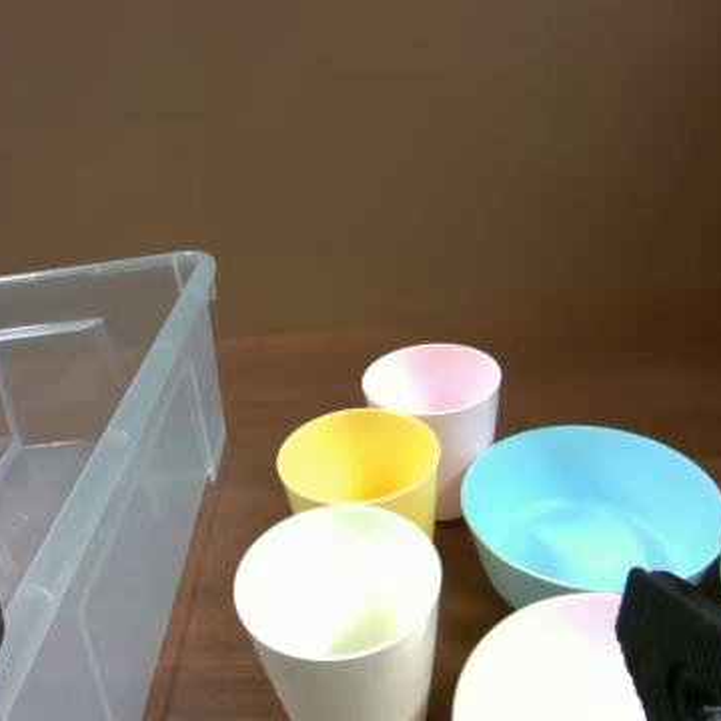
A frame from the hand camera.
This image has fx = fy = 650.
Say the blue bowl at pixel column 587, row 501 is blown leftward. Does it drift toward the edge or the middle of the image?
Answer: The middle.
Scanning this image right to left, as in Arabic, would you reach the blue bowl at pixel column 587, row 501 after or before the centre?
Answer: Before.
